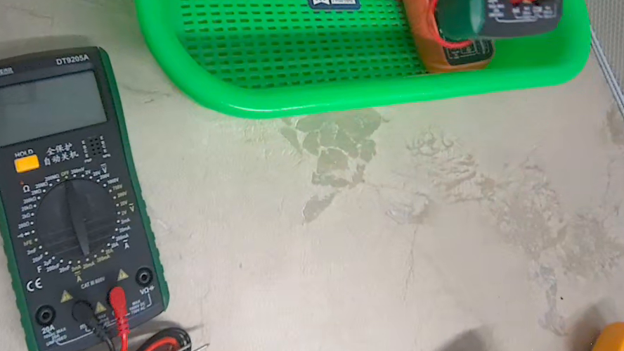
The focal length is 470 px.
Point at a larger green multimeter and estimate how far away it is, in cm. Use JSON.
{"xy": [43, 106], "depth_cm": 29.2}
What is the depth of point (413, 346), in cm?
36.0
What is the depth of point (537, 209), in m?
0.45
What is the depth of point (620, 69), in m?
0.53
